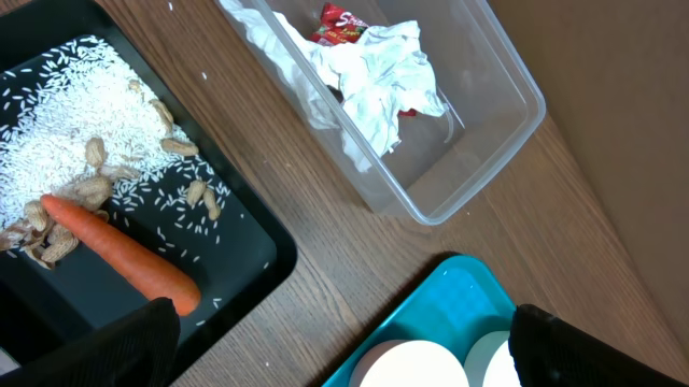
With the spot at <238, 352> set to zero depth, the spot at <492, 312> sits at 0.102 meters.
With the spot at <159, 173> set to zero depth, the spot at <505, 94> sits at 0.056 meters.
The z-distance from the camera to the spot at <307, 100> is 0.318 meters.
